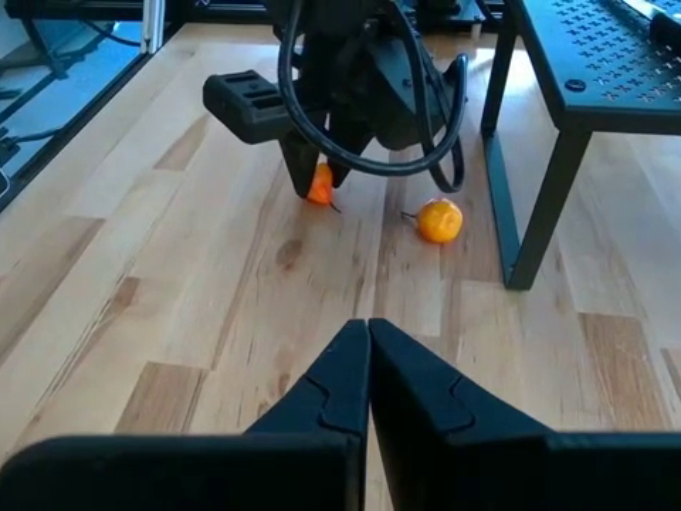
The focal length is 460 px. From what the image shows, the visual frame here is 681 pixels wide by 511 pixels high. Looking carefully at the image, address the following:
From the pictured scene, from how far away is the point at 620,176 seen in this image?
399 mm

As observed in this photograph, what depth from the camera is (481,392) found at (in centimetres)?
6.9

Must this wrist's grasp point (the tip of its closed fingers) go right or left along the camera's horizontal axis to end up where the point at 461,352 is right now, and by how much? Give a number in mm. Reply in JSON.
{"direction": "right", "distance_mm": 65}

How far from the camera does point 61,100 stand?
2.210m

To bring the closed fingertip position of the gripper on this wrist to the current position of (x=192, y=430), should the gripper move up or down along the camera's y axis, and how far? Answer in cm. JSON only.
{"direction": "down", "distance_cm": 7.6}

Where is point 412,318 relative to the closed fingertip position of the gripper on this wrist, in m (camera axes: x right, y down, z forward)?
(0.038, 0.022, 0.188)

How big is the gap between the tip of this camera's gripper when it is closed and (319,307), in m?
0.195

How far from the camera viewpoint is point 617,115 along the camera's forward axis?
0.707ft

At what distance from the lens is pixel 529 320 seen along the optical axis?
0.968ft

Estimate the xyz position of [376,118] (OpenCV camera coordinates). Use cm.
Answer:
(2.2, -8.4, 28.5)

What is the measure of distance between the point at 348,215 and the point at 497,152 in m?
0.161

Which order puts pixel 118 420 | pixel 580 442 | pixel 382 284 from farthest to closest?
pixel 382 284 → pixel 118 420 → pixel 580 442

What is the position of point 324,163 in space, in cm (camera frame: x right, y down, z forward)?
(-1.3, -7.3, 37.0)

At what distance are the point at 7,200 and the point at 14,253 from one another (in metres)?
0.068

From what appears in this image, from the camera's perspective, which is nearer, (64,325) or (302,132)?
(302,132)

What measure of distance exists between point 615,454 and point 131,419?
26.5 cm

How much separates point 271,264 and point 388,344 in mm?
248

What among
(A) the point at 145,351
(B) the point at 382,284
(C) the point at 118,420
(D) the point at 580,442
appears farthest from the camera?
(B) the point at 382,284

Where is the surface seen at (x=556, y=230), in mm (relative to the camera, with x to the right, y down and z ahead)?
(164, -19, 353)

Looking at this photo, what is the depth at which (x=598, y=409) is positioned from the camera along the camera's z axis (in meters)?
0.253

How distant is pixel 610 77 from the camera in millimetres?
235

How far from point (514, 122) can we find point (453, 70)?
0.692 ft

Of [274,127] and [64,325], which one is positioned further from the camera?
[64,325]

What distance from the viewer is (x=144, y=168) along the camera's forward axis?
41.4 cm

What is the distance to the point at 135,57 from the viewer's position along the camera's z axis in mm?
584

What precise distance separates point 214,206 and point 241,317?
0.390ft

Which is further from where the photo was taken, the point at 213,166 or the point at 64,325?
the point at 213,166
